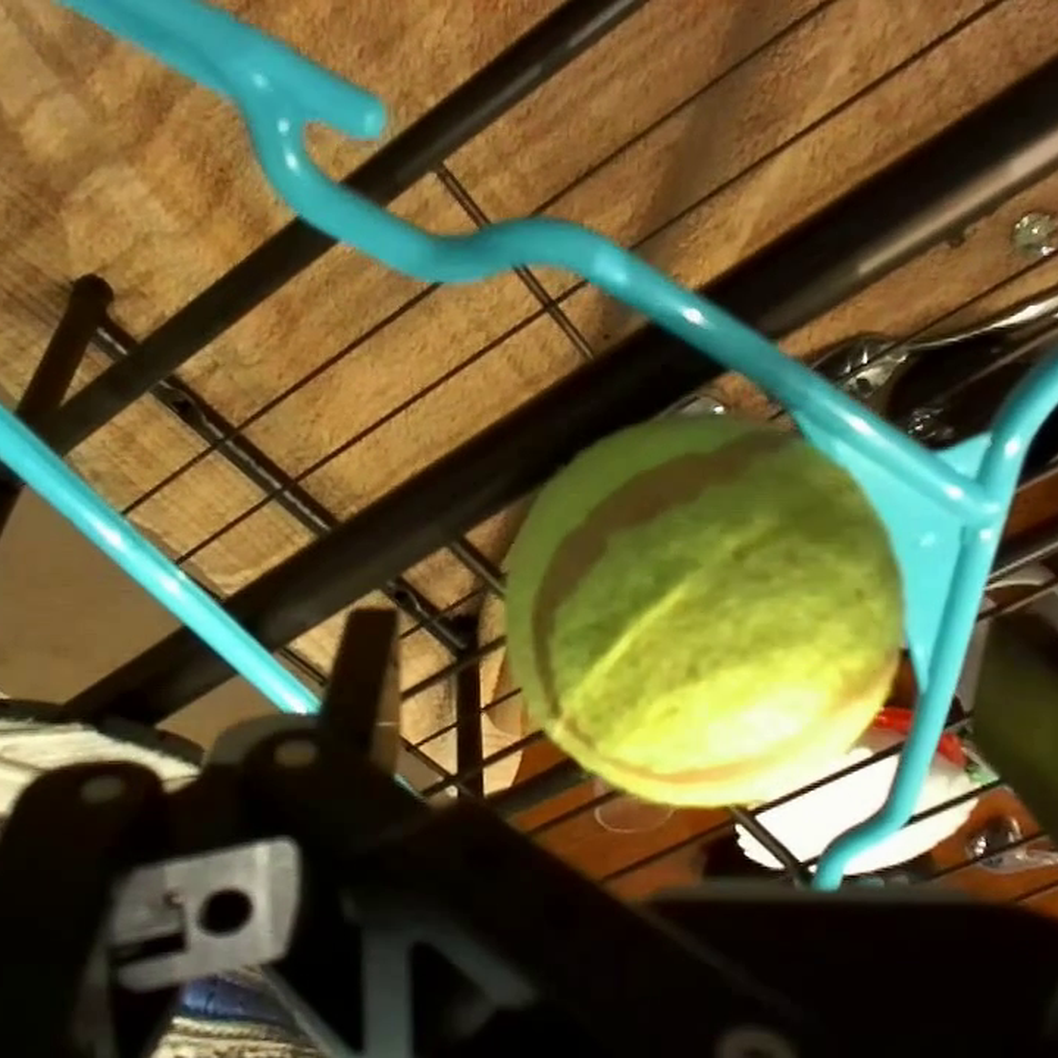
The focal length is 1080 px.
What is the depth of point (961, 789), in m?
0.683
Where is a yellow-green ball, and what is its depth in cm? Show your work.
Pixel: (704, 604)
Edge pixels: (507, 611), (901, 611)
Span in the image = 901 − 507 = 394 px
Actual span ≈ 5.9 cm
Distance from the camera = focal length × actual span ÷ span in the image = 1080 × 5.9 ÷ 394 = 16.2 cm
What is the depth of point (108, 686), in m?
0.218
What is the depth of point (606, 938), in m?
0.081
